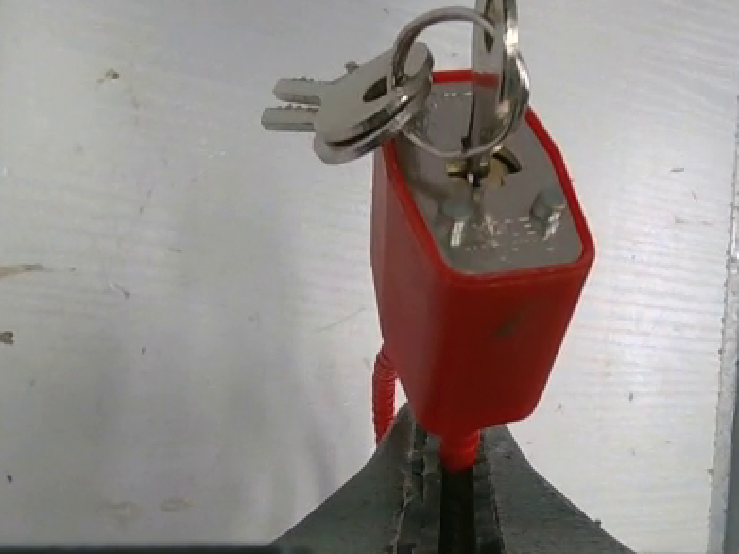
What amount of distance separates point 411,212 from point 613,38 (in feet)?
0.689

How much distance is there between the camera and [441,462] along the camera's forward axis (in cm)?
10.5

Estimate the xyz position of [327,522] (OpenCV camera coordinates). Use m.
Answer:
(-0.005, 0.029, 0.086)

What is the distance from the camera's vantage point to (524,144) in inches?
3.21

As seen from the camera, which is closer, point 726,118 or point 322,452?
point 322,452

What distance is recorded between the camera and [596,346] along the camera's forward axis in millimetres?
246

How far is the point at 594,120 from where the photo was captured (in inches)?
9.86

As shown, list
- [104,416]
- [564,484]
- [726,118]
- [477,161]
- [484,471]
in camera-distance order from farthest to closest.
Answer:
1. [726,118]
2. [564,484]
3. [104,416]
4. [484,471]
5. [477,161]

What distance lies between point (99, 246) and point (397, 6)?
0.367 ft

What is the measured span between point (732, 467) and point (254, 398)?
183 millimetres

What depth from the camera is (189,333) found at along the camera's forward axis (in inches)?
8.17

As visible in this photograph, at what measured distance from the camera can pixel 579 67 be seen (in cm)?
25.0

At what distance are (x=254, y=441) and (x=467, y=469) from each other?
0.391 feet

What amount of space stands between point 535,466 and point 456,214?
7.13 inches

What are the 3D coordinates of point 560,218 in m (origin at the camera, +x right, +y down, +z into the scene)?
(0.020, -0.006, 0.076)

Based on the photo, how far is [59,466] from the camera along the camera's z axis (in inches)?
7.74

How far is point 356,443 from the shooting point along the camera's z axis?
220 mm

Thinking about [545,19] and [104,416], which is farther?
[545,19]

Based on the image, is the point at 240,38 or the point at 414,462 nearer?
the point at 414,462

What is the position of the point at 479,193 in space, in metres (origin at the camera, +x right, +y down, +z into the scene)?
(0.012, -0.009, 0.077)

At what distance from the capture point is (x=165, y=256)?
0.207 m

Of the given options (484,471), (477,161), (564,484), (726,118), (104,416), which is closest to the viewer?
(477,161)

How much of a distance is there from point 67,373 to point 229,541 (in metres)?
0.063
